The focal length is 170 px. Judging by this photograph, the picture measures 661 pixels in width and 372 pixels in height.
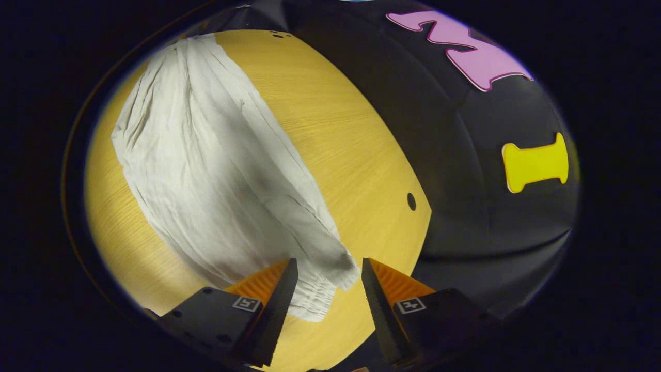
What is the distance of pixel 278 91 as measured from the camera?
10.48 inches

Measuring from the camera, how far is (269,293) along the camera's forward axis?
0.264ft

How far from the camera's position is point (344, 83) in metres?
0.440

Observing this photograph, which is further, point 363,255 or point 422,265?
point 422,265

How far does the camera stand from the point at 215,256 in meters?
0.120

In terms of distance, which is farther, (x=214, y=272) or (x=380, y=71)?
(x=380, y=71)

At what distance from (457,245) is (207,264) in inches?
26.97

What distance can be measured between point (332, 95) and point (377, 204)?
328mm

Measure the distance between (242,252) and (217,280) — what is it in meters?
0.047

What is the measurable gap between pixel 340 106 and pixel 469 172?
428 mm

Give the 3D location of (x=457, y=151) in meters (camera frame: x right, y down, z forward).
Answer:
(0.357, -0.127, 0.359)

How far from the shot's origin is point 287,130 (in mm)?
247

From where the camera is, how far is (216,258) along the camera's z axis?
4.72 inches

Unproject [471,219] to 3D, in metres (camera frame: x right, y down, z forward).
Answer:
(0.499, 0.117, 0.427)

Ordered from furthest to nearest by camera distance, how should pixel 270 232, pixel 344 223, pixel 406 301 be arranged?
pixel 344 223
pixel 270 232
pixel 406 301

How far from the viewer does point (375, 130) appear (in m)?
0.428

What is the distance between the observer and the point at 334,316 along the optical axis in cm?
17.8

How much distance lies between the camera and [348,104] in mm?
396

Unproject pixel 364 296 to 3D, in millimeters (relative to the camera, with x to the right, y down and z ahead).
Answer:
(55, 201, 221)

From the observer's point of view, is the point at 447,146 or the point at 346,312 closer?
the point at 346,312

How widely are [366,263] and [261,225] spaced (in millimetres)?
115

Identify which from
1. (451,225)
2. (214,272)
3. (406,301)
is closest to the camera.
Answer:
(406,301)

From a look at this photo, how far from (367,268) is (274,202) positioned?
0.400ft
